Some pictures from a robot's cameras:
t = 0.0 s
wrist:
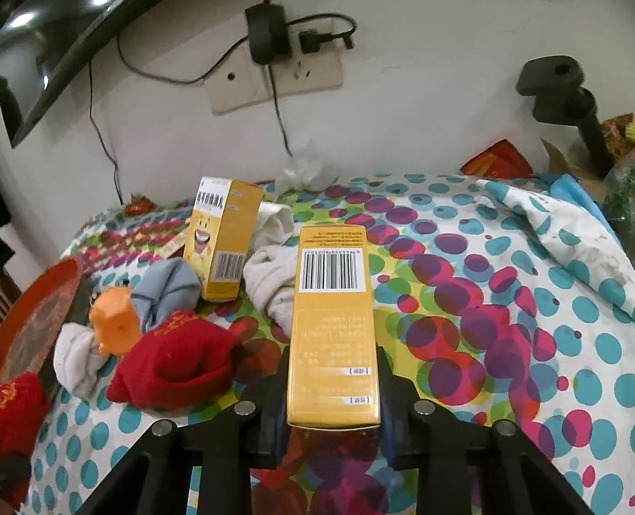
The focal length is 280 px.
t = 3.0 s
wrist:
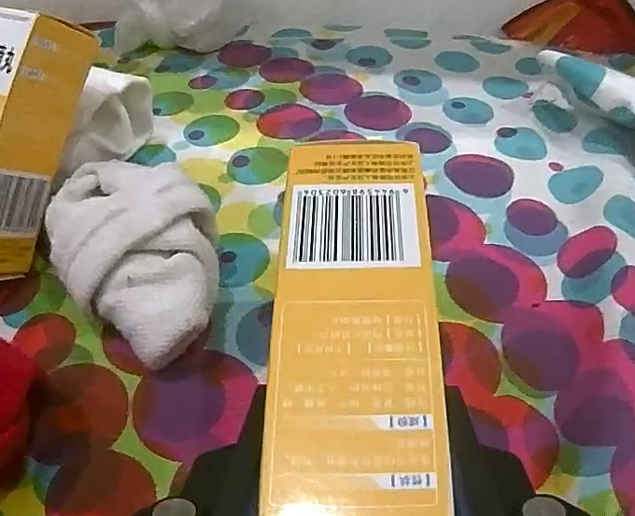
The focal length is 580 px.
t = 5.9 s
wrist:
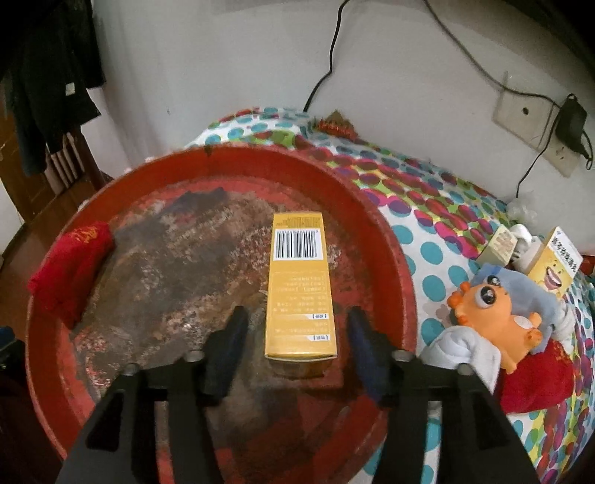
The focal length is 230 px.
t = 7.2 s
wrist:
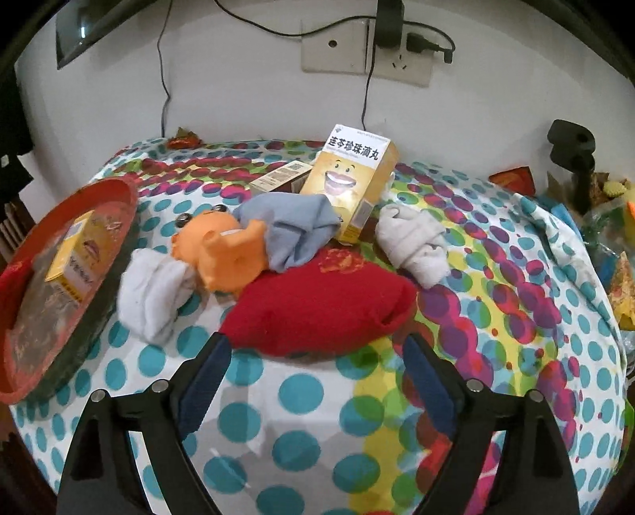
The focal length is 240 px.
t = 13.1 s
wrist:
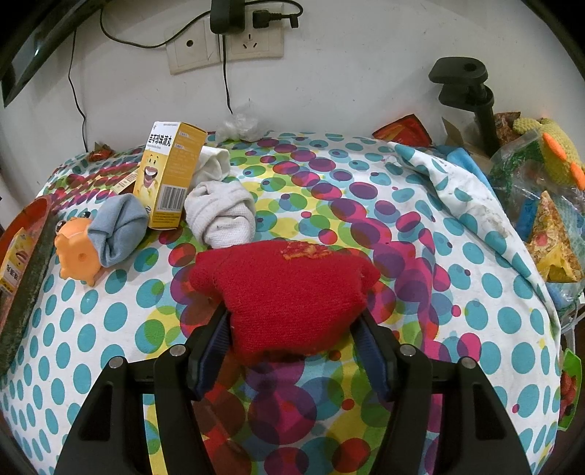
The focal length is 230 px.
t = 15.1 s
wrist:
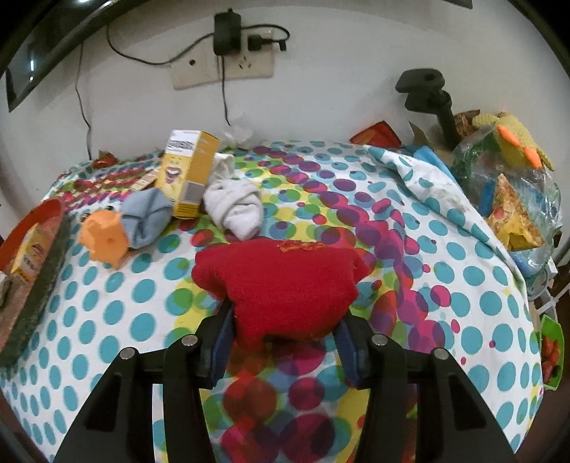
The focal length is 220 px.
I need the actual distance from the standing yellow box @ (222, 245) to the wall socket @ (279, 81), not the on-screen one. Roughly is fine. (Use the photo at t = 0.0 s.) 0.22m
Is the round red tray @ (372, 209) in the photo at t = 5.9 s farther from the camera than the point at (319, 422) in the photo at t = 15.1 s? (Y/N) Y
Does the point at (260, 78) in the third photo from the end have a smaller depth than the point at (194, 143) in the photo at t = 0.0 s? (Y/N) Y
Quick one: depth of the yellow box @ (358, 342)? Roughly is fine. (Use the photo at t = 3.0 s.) 0.10m
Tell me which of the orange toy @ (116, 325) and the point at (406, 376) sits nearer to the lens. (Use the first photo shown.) the point at (406, 376)
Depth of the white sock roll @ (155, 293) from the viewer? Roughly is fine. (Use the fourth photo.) 0.12m
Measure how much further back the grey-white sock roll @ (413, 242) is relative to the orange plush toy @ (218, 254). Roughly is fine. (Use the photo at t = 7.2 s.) 0.03m
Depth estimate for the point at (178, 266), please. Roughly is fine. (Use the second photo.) 0.16m
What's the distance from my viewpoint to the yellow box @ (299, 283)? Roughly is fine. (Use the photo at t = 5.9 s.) 0.11m
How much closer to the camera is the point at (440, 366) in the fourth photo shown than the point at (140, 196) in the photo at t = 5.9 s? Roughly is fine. 0.14m
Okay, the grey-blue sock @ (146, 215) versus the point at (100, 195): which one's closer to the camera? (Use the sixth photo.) the grey-blue sock @ (146, 215)
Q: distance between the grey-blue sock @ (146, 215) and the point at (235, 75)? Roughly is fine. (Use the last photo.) 0.28m
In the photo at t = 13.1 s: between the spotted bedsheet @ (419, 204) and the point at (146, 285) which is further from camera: the spotted bedsheet @ (419, 204)
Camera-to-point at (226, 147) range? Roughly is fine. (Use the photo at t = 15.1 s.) 0.37m
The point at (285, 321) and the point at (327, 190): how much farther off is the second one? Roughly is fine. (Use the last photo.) 0.18m
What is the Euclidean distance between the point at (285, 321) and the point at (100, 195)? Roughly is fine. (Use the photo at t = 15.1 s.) 0.43m
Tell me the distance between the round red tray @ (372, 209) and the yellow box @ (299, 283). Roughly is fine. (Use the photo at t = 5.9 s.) 0.09m
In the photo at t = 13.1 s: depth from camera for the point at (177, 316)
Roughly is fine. 0.13m
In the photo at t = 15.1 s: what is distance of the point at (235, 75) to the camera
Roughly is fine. 0.29m
